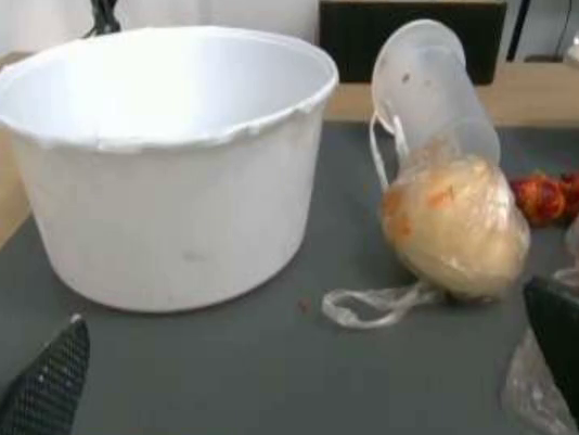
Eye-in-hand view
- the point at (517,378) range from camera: 25.5 cm
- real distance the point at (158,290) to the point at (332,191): 18.4 cm
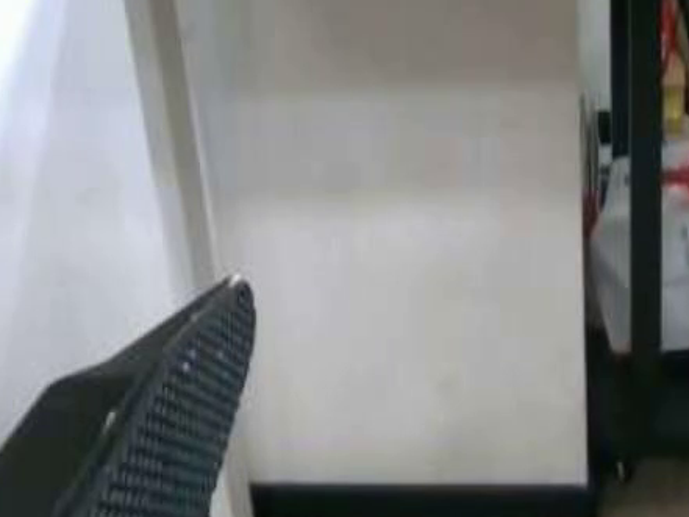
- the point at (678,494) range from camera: 94.1 cm
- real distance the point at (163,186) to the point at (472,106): 32.6 cm
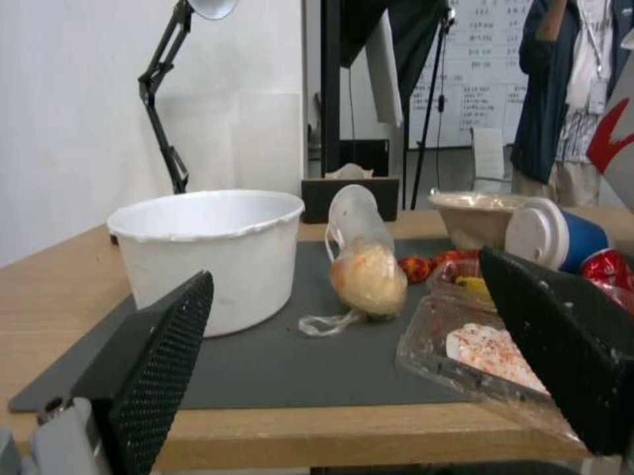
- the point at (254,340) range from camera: 32.0 cm
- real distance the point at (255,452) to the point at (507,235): 40.1 cm
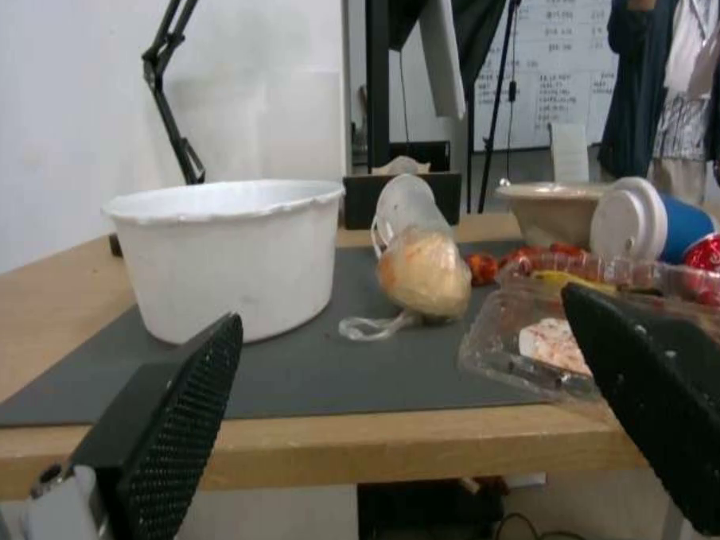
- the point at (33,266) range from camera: 58.6 cm
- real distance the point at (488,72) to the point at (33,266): 250.0 cm
